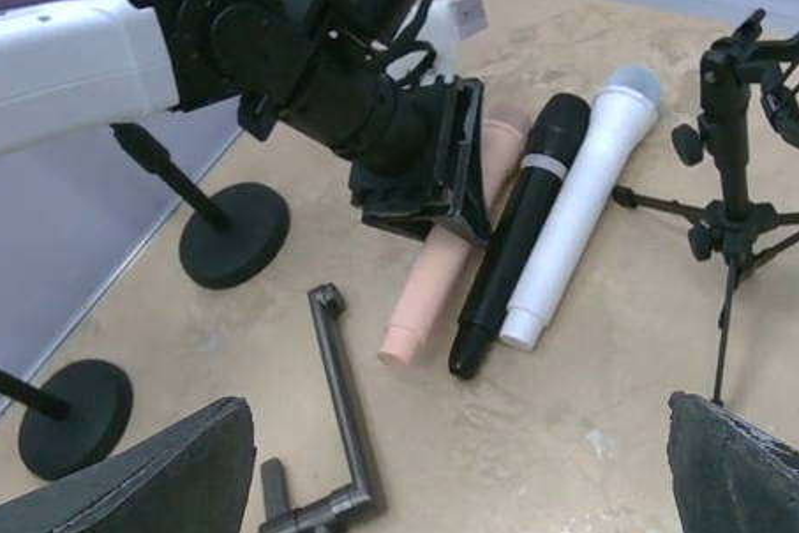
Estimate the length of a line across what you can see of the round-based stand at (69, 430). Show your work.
Actual size ≈ 10.8 cm
Endpoints: (40, 477), (111, 364)
Size in the image = √((111 − 40)² + (477 − 364)²) = 133 px
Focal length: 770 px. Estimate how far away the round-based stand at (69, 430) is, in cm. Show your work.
Distance = focal length × actual size / size in the image = 770 × 10.8 / 133 = 62.5 cm
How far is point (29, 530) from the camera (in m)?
0.081
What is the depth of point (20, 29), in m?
0.314
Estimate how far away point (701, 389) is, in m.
0.482
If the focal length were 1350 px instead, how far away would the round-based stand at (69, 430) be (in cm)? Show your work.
Distance = focal length × actual size / size in the image = 1350 × 10.8 / 133 = 109.6 cm
